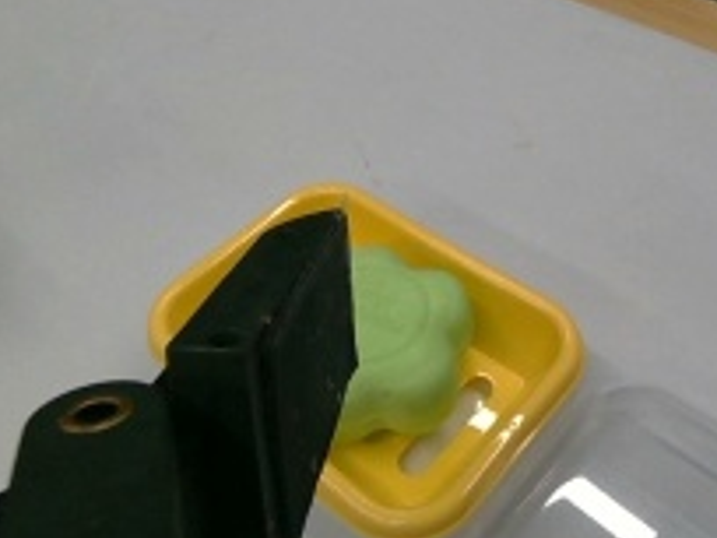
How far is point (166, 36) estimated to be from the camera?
17.73 inches

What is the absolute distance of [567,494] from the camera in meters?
0.238

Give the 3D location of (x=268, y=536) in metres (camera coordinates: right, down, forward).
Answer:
(-0.008, 0.025, 0.076)

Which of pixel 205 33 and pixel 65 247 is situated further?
pixel 205 33

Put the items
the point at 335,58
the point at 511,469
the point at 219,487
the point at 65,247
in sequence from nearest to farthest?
the point at 219,487, the point at 511,469, the point at 65,247, the point at 335,58

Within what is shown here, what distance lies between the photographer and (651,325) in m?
0.273

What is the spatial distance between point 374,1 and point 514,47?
9.6 centimetres

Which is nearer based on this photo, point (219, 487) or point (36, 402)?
point (219, 487)

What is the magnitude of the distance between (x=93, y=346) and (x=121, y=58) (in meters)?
0.197

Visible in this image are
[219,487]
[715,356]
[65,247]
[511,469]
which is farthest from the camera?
[65,247]

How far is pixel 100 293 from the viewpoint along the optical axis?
12.89 inches

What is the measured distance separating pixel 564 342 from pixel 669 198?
0.118 meters

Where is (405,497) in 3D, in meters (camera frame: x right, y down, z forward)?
(0.016, 0.070, 0.239)

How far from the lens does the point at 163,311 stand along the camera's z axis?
10.53 inches

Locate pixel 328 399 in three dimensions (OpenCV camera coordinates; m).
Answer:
(-0.003, 0.015, 0.092)

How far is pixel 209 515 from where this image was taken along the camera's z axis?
7.7 cm

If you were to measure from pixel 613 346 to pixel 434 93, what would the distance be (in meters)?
0.173

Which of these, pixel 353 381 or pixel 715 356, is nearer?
pixel 353 381

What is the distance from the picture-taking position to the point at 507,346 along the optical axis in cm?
25.9

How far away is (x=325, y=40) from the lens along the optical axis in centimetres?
42.9

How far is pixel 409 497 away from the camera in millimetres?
239

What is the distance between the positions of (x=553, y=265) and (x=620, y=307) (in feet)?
0.107

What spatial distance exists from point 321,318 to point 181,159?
301 millimetres
